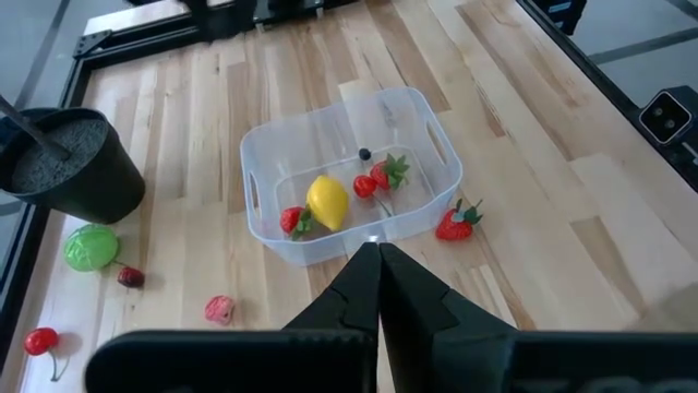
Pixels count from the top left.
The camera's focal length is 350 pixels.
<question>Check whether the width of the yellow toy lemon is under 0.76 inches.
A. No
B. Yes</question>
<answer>A</answer>
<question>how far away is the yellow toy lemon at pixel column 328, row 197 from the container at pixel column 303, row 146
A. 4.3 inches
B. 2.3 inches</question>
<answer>A</answer>
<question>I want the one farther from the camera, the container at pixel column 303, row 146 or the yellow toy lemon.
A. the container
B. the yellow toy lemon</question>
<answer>A</answer>
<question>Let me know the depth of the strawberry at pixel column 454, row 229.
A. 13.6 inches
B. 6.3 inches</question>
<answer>A</answer>
